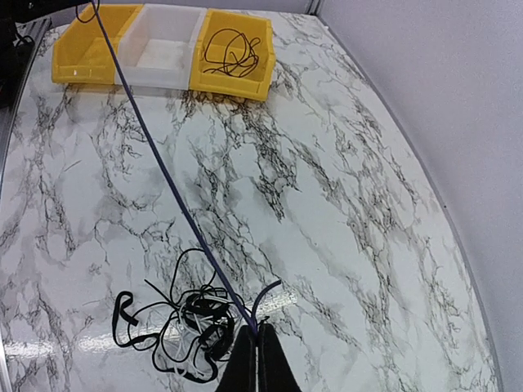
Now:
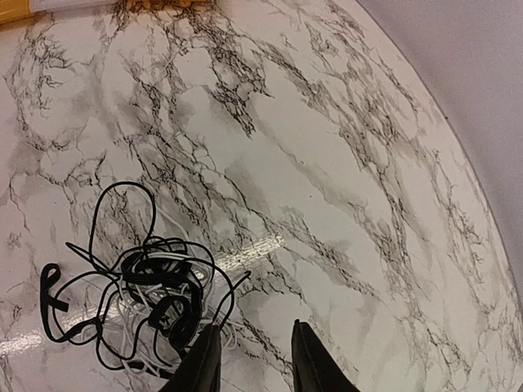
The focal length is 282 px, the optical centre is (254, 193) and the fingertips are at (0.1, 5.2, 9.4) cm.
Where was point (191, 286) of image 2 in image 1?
[228, 320]
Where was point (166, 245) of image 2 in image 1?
[213, 291]
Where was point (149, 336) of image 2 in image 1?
[194, 350]
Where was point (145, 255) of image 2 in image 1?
[201, 296]
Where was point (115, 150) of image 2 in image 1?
[182, 218]
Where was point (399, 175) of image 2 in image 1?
[390, 258]
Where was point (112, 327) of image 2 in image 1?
[170, 340]
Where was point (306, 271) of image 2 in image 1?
[307, 322]
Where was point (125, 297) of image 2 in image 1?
[182, 322]
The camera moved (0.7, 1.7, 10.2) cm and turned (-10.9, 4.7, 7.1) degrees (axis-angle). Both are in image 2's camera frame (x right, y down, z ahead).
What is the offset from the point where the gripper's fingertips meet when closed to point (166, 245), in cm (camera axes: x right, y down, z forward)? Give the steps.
Match in image 1: (213, 291)
Lens distortion: too large to triangulate
Depth ≈ 20.3 cm
Right of the camera ≈ -6.7 cm
Down from the camera ≈ 3.9 cm
From the fingertips = (right, down, depth) - fingertips = (-6.7, 3.9, 20.3) - (0.1, 5.2, 9.4) = (-6.8, -1.3, 10.9) cm
Between the fingers? no
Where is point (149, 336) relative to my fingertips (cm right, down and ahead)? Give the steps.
Match in image 1: (194, 350)
Lens distortion: too large to triangulate
Depth ≈ 18.6 cm
Right of the camera ≈ -8.1 cm
Down from the camera ≈ 10.8 cm
From the fingertips = (right, down, depth) - fingertips = (-8.1, 10.8, 18.6) - (0.1, 5.2, 9.4) = (-8.2, 5.6, 9.2) cm
Between the fingers? no
